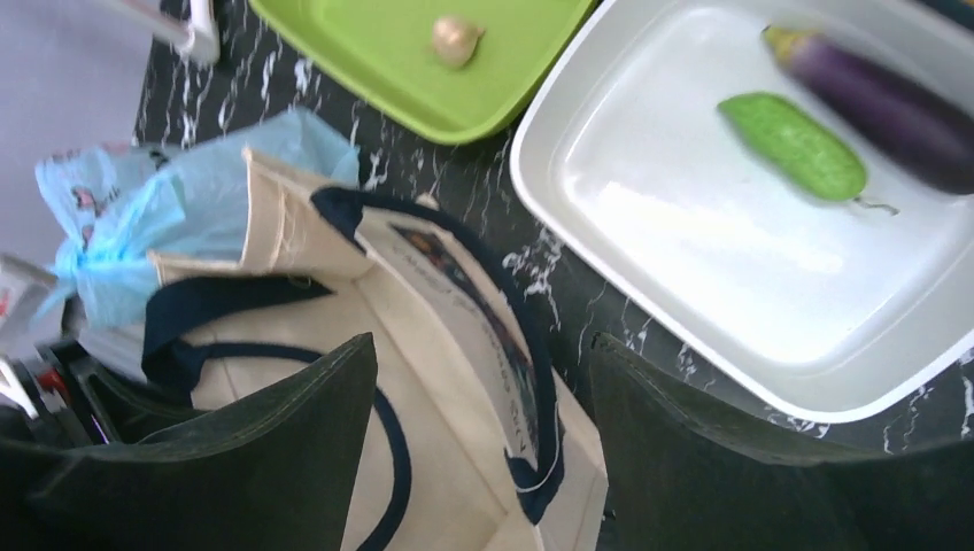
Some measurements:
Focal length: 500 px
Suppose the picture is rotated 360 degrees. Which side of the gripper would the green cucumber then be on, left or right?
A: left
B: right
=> B
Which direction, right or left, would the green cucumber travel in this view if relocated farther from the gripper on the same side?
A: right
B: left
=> A
